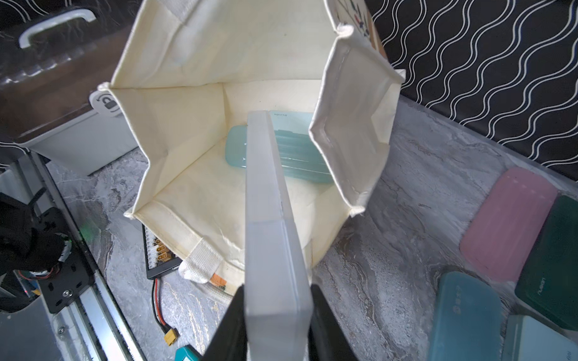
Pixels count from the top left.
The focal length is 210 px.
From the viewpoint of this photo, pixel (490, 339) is 31.4 centimetres away.
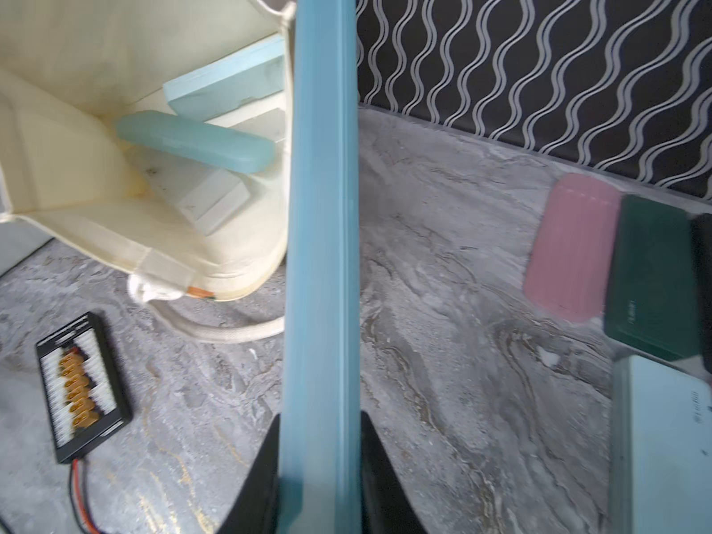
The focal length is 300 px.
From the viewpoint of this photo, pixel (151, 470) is 28.2 centimetres away.
